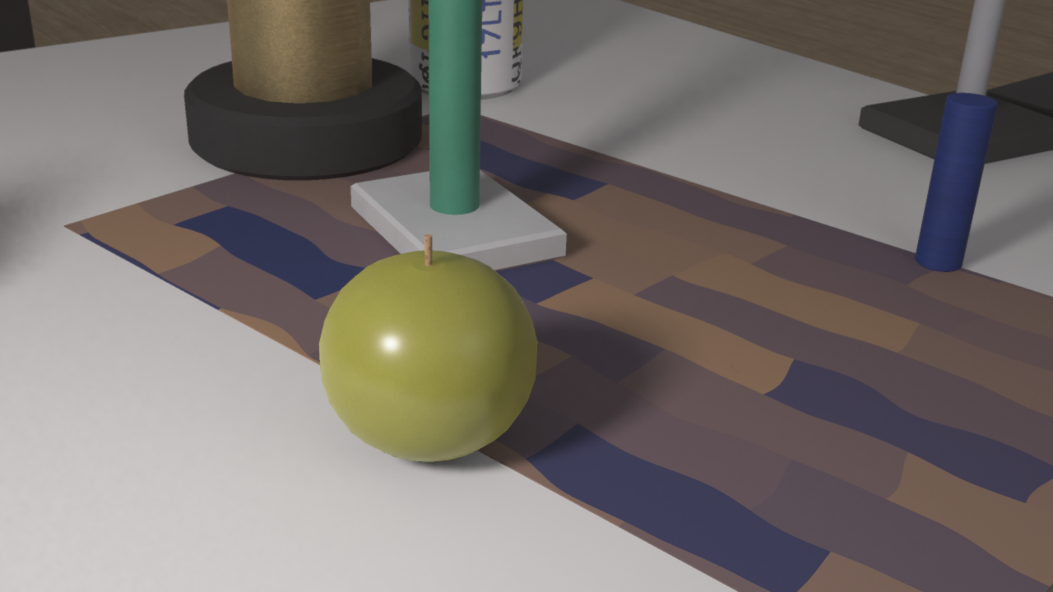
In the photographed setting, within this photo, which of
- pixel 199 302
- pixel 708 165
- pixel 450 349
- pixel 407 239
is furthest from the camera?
pixel 708 165

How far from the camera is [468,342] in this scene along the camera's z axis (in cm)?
36.9

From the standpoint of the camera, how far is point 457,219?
553 mm

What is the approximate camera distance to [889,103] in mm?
735

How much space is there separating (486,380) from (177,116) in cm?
42.0

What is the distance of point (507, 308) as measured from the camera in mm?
384

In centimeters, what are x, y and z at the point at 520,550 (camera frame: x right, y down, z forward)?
(-0.2, 7.8, 36.5)

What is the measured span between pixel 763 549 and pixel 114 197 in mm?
388

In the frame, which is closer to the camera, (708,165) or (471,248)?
(471,248)

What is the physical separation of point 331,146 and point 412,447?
280 millimetres

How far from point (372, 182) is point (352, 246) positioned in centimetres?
4.6

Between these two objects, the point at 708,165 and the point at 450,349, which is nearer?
the point at 450,349

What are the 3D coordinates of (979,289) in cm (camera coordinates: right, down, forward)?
(20.5, -0.3, 53.9)

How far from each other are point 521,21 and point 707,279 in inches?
11.57

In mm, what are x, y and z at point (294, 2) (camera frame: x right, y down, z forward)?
(-119, -151, 610)

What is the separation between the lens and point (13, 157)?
2.126 feet

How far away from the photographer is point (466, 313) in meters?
0.372

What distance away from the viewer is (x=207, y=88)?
0.652m

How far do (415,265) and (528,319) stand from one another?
0.137 ft

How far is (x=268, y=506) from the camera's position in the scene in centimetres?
38.1

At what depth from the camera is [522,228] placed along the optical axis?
54.6cm

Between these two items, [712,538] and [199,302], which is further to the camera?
[199,302]

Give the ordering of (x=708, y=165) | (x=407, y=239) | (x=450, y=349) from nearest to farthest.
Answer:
(x=450, y=349)
(x=407, y=239)
(x=708, y=165)
